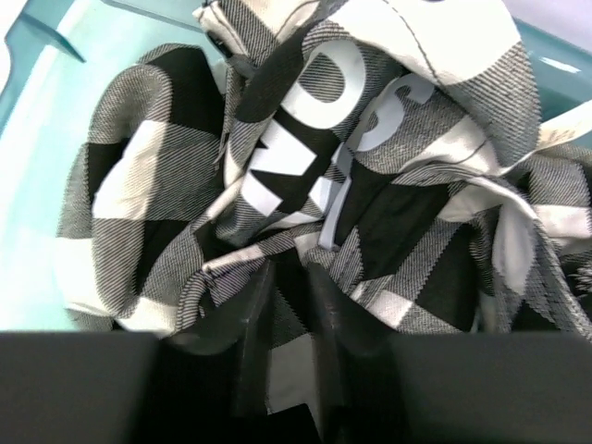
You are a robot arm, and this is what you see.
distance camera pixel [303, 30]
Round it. 4 in
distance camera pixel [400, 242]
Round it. 5 in
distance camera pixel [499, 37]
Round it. 3 in
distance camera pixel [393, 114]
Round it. 4 in
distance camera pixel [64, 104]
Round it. 5 in
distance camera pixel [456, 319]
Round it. 5 in
